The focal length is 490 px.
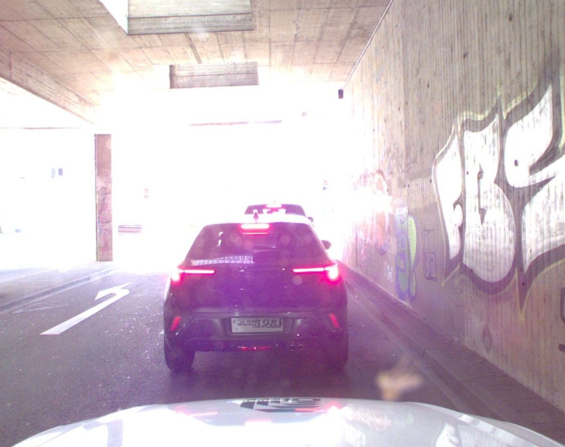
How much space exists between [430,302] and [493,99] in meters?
2.96

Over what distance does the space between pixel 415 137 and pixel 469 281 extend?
2465 millimetres

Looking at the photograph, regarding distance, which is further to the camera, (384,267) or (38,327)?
(384,267)

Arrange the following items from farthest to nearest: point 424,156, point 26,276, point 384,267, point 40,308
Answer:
point 26,276
point 384,267
point 40,308
point 424,156

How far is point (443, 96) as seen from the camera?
18.8 ft

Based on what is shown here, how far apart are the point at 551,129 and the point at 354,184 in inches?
333

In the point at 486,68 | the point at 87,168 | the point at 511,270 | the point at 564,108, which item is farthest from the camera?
the point at 87,168

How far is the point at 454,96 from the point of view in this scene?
543 cm

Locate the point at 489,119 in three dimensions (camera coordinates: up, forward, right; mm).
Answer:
(955, 4554, 1910)

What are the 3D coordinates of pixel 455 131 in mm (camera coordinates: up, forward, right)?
(1006, 5417, 1896)

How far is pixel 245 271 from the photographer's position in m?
4.51

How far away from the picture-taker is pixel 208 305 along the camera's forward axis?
433cm

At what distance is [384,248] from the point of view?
9002mm

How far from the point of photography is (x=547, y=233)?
3.70m

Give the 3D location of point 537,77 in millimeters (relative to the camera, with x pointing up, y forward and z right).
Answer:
(1098, 3752, 1939)

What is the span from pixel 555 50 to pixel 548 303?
1814 millimetres

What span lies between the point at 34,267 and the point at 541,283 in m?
14.9

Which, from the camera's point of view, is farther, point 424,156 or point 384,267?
point 384,267

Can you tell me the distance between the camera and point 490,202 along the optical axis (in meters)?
4.63

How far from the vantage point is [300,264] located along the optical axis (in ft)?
14.6

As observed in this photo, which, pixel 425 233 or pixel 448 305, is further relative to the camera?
pixel 425 233

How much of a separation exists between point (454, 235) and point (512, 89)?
74.4 inches

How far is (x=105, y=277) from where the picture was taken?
12134mm
